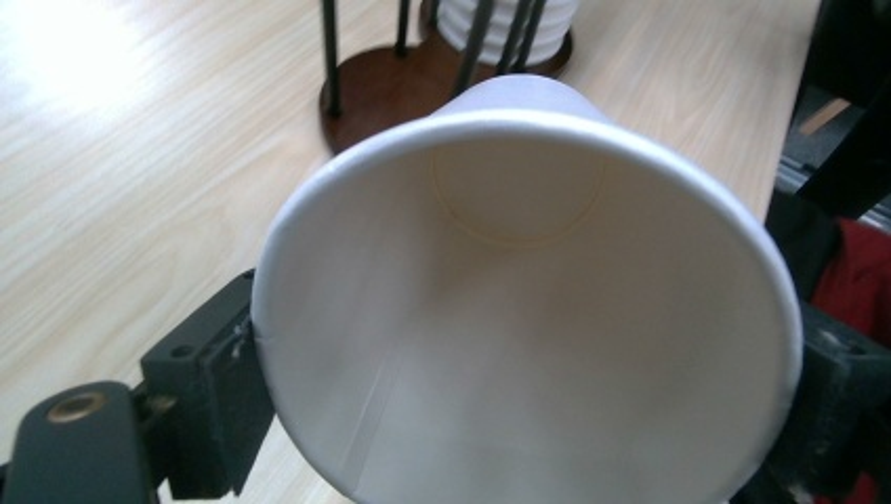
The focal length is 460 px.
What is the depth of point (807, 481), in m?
0.061
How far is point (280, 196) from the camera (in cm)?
23.1
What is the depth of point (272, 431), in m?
0.181
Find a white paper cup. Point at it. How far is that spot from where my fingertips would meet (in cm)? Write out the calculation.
Where the fingertips would meet: at (484, 282), depth ≈ 11.4 cm
White paper cup: at (524, 316), depth ≈ 12.1 cm
Ahead = object depth - fingertip depth = 12.1 - 11.4 = 0.7 cm
Right of the fingertips ≈ 1.1 cm
Down from the fingertips ≈ 0.9 cm
Straight-line distance = √(ahead² + right² + down²) = √(0.7² + 1.1² + 0.9²) = 1.6 cm
